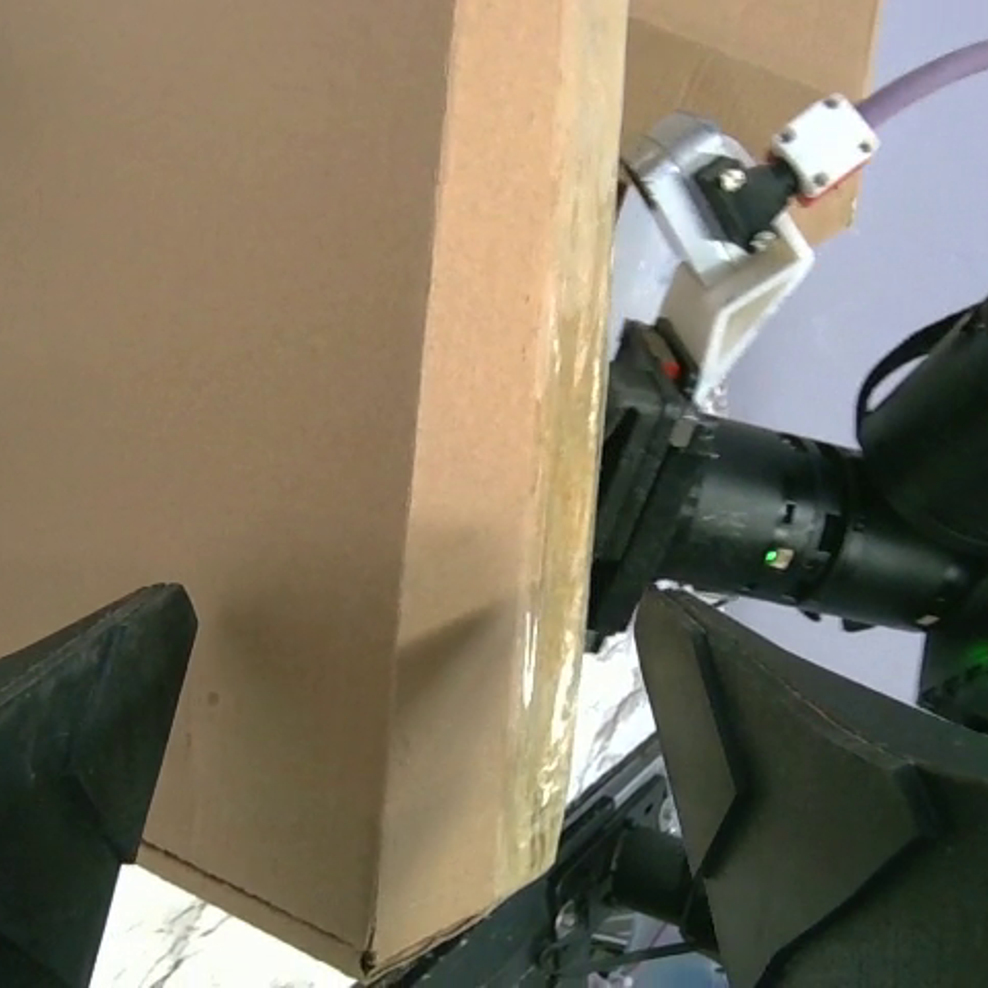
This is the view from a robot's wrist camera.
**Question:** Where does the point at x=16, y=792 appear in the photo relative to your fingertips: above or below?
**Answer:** below

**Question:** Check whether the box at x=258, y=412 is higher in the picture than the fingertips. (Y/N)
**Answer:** Y

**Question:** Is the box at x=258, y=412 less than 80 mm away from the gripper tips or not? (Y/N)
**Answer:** Y

